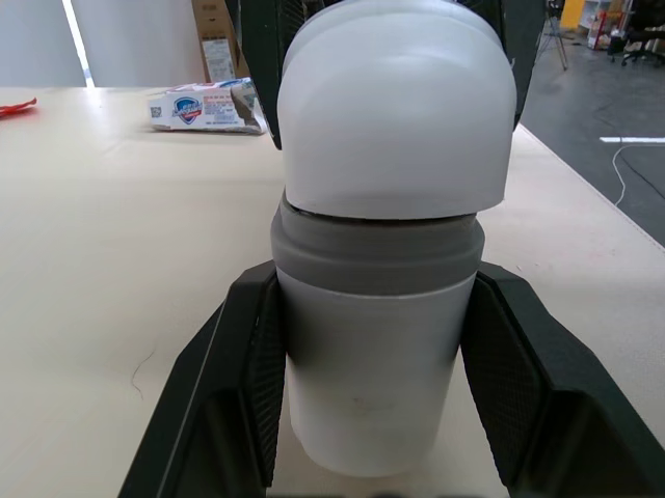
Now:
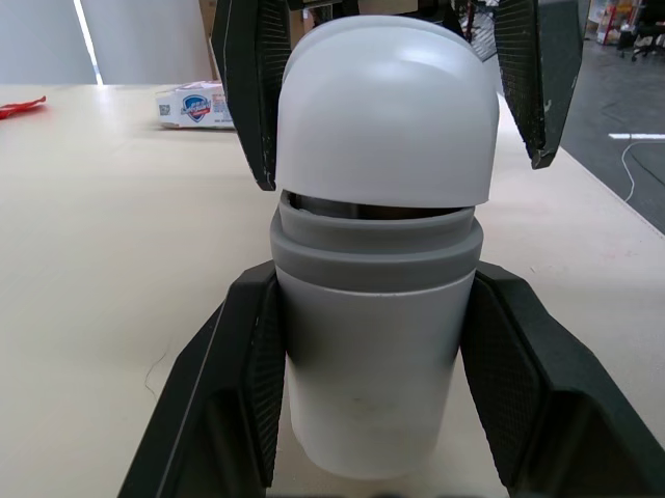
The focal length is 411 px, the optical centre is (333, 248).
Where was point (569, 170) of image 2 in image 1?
[559, 173]
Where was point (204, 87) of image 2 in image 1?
[195, 90]
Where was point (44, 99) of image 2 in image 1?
[34, 101]
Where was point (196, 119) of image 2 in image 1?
[188, 121]
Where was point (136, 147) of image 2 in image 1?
[127, 149]
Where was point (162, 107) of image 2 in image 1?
[153, 109]
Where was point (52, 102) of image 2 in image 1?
[43, 104]
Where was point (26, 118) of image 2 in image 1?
[17, 121]
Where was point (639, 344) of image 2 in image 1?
[623, 342]
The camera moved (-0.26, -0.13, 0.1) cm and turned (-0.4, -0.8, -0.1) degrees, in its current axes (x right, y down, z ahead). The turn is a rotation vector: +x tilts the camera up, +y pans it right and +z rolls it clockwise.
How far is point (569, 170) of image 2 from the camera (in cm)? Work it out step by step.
Match in image 1: (559, 173)
Lens distortion: small
With the camera's turn undone = (559, 173) rotated by (0.4, 0.8, 0.1) degrees = (567, 170)
Parallax in x = 567 - 569 = -2 px, too small to triangulate
Depth ≈ 31.0 cm
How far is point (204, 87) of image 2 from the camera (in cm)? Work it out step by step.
Match in image 1: (195, 90)
Lens distortion: small
With the camera's turn undone = (195, 90) rotated by (0.4, 0.8, 0.1) degrees = (201, 87)
Parallax in x = 201 - 204 = -3 px, too small to triangulate
Depth ≈ 39.6 cm
